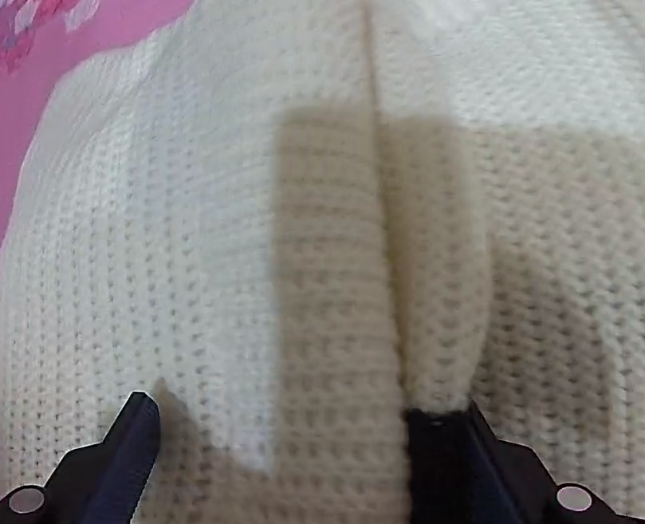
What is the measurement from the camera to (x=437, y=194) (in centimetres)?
11.0

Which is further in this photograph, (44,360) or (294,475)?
(44,360)

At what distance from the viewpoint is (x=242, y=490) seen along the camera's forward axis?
9.1 cm

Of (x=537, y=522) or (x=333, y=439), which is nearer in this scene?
(x=537, y=522)

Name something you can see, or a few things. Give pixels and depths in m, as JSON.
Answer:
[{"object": "sweater", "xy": [215, 260], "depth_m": 0.107}]

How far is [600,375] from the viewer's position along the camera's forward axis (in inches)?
4.04

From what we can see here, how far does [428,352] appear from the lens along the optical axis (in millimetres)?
101

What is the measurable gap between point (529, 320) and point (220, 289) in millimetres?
74

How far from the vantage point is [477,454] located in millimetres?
88

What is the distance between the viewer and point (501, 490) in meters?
0.076

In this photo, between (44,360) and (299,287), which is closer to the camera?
(299,287)

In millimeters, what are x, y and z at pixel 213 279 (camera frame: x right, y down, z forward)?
(-24, 4, 106)

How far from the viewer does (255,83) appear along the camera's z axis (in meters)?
0.109

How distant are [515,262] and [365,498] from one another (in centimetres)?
6.6

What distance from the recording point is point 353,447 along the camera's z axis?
0.300 feet

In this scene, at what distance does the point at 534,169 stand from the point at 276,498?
0.329 feet

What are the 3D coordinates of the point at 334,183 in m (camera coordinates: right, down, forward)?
(0.003, -0.016, 0.102)

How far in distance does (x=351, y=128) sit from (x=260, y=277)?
3.9cm
